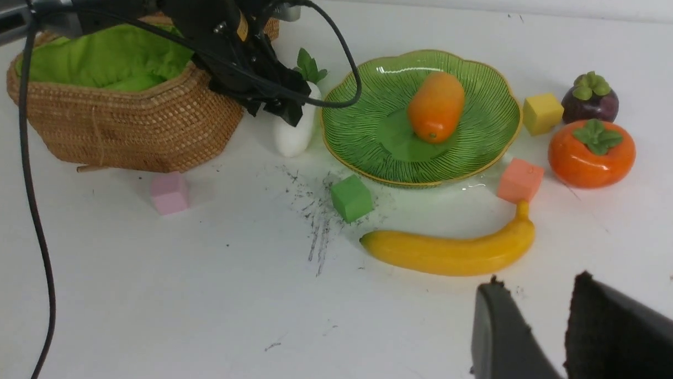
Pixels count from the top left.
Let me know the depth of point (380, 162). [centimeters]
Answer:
about 62.5 cm
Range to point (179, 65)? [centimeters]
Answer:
about 70.2 cm
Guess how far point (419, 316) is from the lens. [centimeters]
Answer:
about 49.2 cm
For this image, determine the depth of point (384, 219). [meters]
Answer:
about 0.574 m
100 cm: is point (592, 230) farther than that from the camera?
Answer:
no
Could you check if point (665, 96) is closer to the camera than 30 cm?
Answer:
no
